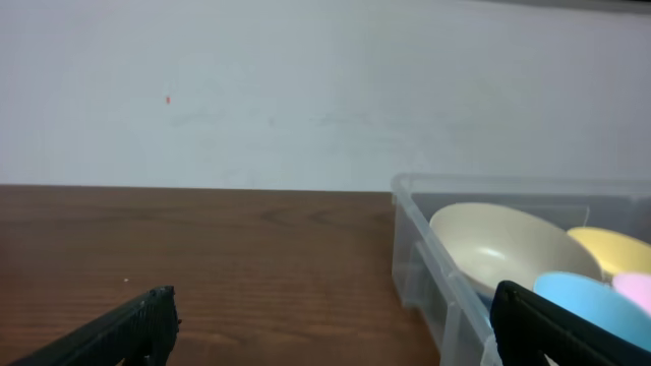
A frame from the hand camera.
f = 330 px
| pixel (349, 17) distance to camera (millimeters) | 541 |
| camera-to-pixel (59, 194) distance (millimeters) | 581 |
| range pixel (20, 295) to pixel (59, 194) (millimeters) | 270 |
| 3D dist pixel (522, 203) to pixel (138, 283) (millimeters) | 500 |
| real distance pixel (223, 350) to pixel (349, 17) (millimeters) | 508 |
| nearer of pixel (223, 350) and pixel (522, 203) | pixel (223, 350) |
